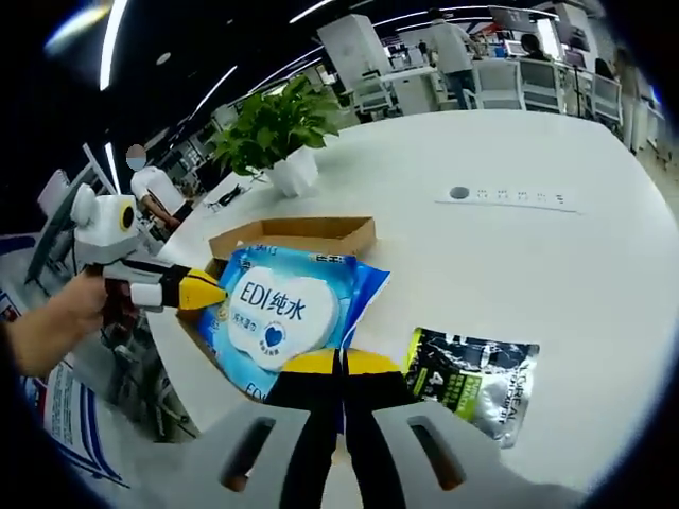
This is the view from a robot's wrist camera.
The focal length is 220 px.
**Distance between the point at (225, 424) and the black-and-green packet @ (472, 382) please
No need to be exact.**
Estimated: 23 centimeters.

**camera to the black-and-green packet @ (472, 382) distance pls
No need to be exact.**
17 centimeters from the camera.

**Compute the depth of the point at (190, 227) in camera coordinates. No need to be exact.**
I'd estimate 107 centimeters.

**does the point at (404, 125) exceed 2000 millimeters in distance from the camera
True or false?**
false

